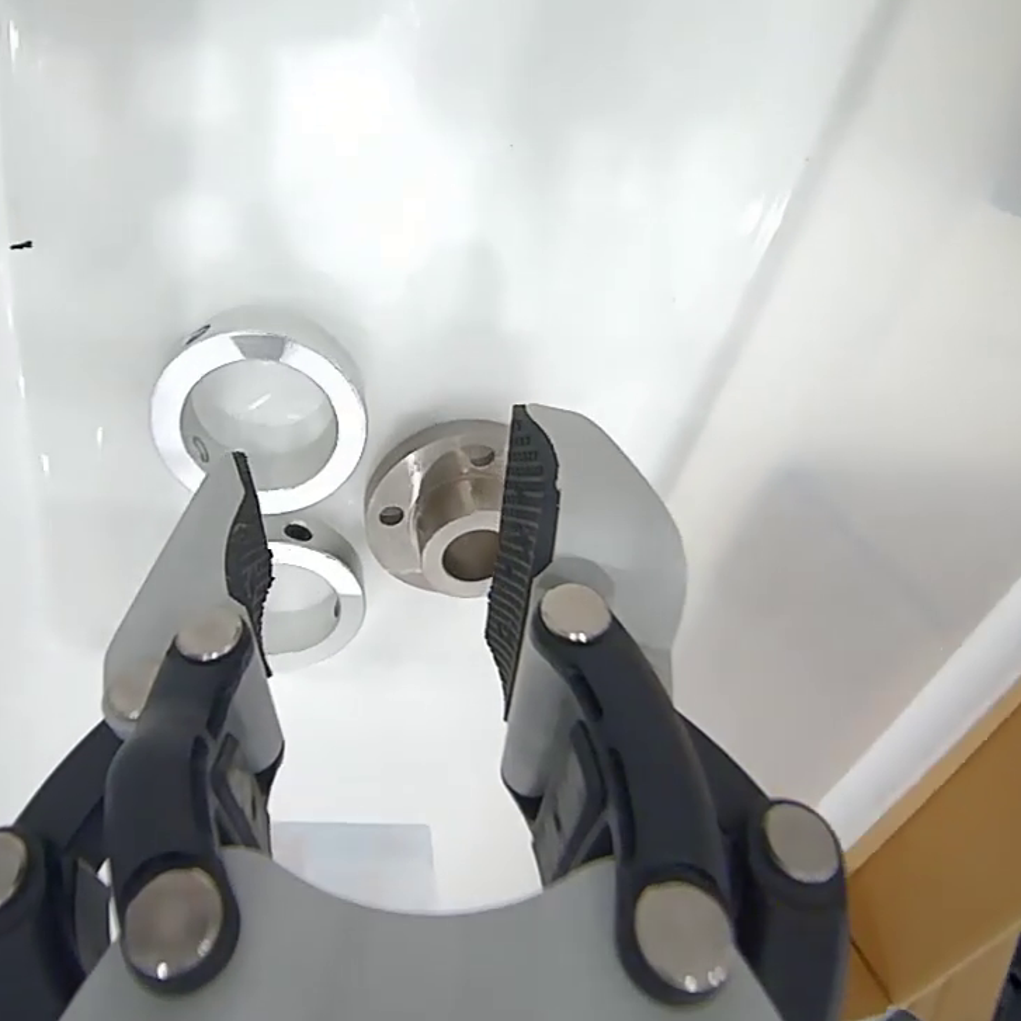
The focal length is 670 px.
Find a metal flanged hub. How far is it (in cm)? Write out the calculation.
Pixel: (436, 490)
Opposite edges: (425, 589), (441, 424)
Size in pixels = √((441 − 425)² + (589 − 424)²) = 166 px
Real size ≈ 4.4 cm
Depth = focal length × real size / size in pixels = 670 × 4.4 / 166 = 17.8 cm
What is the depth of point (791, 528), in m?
0.217
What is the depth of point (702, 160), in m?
0.150
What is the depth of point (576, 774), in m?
0.074
